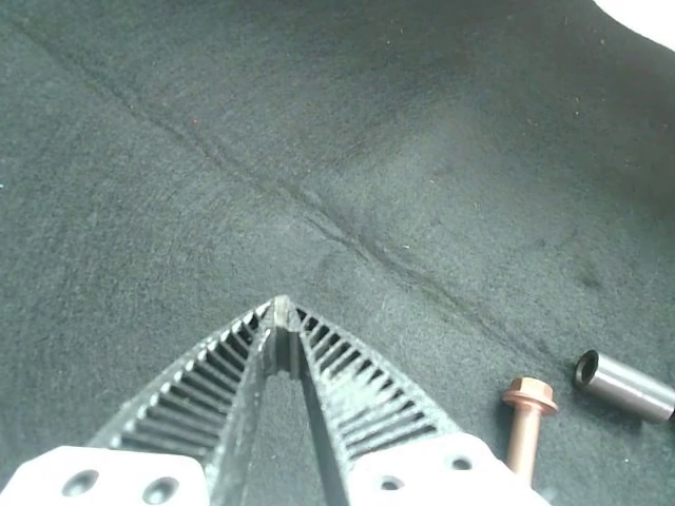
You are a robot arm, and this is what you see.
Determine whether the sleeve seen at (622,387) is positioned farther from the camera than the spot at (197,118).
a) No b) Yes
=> a
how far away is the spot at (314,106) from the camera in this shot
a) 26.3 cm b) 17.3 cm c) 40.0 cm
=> a
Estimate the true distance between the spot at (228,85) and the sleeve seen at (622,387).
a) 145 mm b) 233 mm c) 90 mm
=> b
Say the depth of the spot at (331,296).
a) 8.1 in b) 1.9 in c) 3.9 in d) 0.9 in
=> a
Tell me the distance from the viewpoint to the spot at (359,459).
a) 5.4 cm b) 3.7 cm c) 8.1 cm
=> c
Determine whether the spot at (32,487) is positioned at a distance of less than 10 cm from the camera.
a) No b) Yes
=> b
